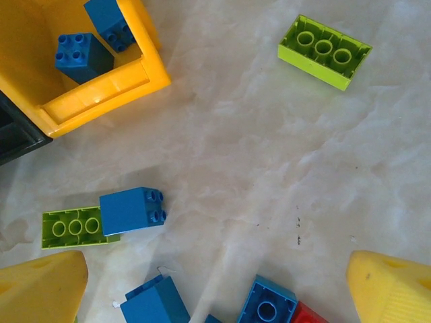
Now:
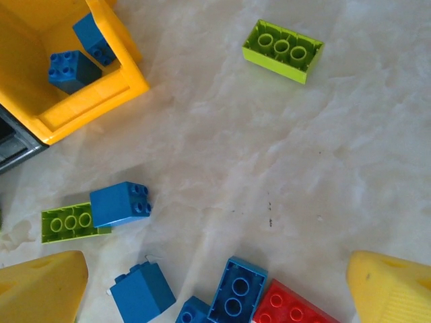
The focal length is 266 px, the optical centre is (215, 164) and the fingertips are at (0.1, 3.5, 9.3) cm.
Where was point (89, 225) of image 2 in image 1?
[96, 231]
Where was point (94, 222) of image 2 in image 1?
[104, 230]
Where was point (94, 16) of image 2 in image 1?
out of view
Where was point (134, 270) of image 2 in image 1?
[148, 287]
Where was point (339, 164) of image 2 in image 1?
[377, 181]
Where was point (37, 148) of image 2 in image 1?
[39, 141]
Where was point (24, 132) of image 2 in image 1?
[25, 123]
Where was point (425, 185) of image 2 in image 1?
out of view
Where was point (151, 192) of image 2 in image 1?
[166, 198]
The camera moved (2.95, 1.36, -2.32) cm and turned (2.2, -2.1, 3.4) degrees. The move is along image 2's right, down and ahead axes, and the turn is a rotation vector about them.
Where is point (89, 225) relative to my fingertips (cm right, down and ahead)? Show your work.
Match in image 1: (96, 231)
Lens distortion: small
Corrected for the turn = (96, 231) rotated by (-2.2, 2.1, -3.4) degrees = (111, 248)
Shift in y = 248 - 225 = 23 px
Pixels from centre = 248 - 164 = 84 px
Depth = (focal length · move down - pixels from centre · move ahead) / shift = (266 · 1.36 - 84 · (-2.32)) / 23 = (361.76 - (-194.88)) / 23 = 556.64 / 23 = 24.2 cm
Right of the camera = (x - centre x) · depth / focal length = (89 - 215) · 24.2 / 266 = -11.5 cm
Down from the camera = (y - centre y) · depth / focal length = (225 - 164) · 24.2 / 266 = 5.5 cm
From the fingertips = (right, down, depth) - fingertips = (-11.5, 5.5, 24.2) - (0.1, 3.5, 9.3) = (-11.6, 2.0, 14.9) cm
Between the fingers? no
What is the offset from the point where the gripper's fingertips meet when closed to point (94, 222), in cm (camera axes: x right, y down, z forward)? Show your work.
Match in image 1: (104, 230)
Lens distortion: small
Corrected for the turn = (104, 230) rotated by (-2.2, 2.1, -3.4) degrees = (119, 246)
Shift in x = 119 - 94 = 25 px
Pixels from centre = 119 - 215 = -96 px
Depth = (focal length · move right - pixels from centre · move ahead) / shift = (266 · 2.95 - (-96) · (-2.32)) / 25 = (784.7 - 222.72) / 25 = 561.98 / 25 = 22.5 cm
Right of the camera = (x - centre x) · depth / focal length = (94 - 215) · 22.5 / 266 = -10.2 cm
Down from the camera = (y - centre y) · depth / focal length = (222 - 164) · 22.5 / 266 = 4.9 cm
From the fingertips = (right, down, depth) - fingertips = (-10.2, 4.9, 22.5) - (0.1, 3.5, 9.3) = (-10.3, 1.4, 13.2) cm
Between the fingers? no
